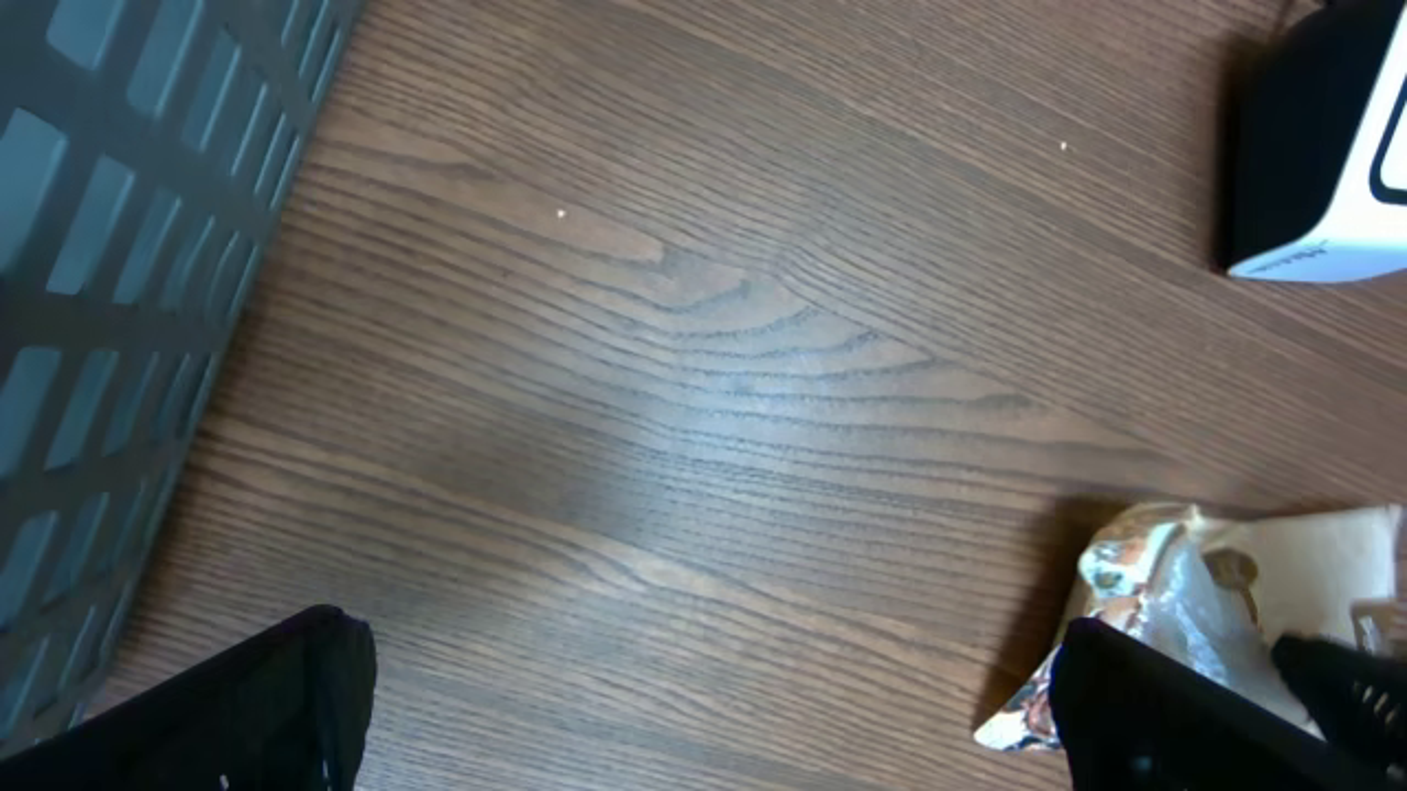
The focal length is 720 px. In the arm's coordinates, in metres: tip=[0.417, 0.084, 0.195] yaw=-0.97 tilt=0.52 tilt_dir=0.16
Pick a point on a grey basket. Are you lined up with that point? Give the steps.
Grey basket: pixel (163, 91)
Spot straight below the gripper: (585, 483)
Error right in the image ~ -0.091 m
Error up in the image ~ 0.093 m
Image right, in the arm's axes = (cos(yaw), sin(yaw)) = (cos(-0.97), sin(-0.97)) = (0.565, -0.825)
Image up, in the arm's axes = (-sin(yaw), cos(yaw)) = (0.825, 0.565)
Move = error right * image right + error up * image up = -0.091 * (0.565, -0.825) + 0.093 * (0.825, 0.565) = (0.025, 0.128) m
Goal = tip + move = (0.417, 0.084) + (0.025, 0.128) = (0.442, 0.212) m
Length of the move = sqrt(0.025**2 + 0.128**2) = 0.130 m
Lined up (within 0.02 m)? 0.130 >= 0.02, so no
